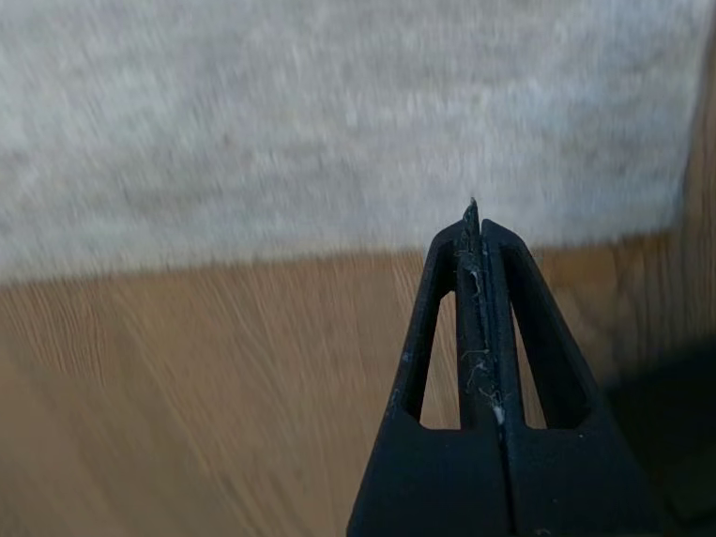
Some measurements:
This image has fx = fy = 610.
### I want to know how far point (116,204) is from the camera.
20.1in

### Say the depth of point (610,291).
20.2in

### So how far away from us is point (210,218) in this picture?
19.9in

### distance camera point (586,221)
17.8in

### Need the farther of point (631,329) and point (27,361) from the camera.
point (27,361)

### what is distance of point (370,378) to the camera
23.6in

